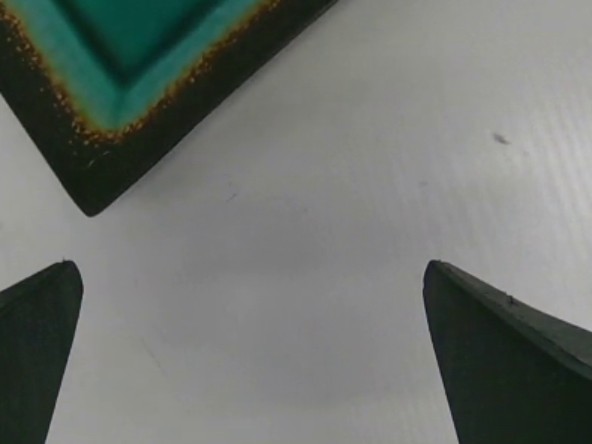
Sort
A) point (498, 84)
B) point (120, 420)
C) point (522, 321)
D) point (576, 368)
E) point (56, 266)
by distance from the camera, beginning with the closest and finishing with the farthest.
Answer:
point (576, 368) < point (522, 321) < point (56, 266) < point (498, 84) < point (120, 420)

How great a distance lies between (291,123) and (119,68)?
0.082 meters

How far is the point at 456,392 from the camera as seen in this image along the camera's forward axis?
0.131 metres

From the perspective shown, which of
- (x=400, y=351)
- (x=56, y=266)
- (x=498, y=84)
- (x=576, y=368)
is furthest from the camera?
(x=400, y=351)

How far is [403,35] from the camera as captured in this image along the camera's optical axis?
23.7cm

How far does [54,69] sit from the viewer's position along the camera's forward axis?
26.4 centimetres

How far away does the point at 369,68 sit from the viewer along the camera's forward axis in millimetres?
242

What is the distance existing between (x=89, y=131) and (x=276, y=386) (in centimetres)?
14.3

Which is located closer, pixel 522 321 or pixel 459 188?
pixel 522 321

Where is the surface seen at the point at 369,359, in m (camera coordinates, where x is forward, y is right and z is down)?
(0.255, 0.031, 0.058)

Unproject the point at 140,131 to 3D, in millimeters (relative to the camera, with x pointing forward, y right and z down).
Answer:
(253, -68, -40)

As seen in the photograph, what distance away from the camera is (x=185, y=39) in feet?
0.818

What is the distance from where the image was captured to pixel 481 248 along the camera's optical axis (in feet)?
0.781

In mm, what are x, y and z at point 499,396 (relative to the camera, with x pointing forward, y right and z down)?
(108, 36, 31)

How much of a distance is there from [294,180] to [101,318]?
12.2cm

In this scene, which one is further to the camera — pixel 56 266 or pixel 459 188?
pixel 459 188

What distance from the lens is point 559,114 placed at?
0.741ft

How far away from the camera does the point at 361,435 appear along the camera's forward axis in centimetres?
25.9

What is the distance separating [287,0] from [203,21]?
38 millimetres

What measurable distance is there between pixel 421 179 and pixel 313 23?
7.9 centimetres

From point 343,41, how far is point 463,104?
0.055 m

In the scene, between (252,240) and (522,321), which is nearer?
(522,321)

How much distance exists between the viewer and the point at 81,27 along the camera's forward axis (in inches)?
10.27
